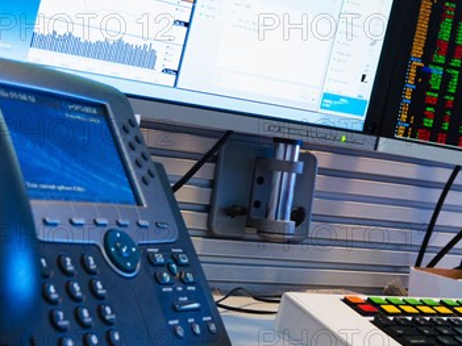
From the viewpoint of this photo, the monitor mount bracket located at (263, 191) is 1.7 m away.
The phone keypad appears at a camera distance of 1.1 m.
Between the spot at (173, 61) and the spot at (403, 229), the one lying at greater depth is the spot at (403, 229).
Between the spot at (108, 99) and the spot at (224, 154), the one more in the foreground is the spot at (108, 99).
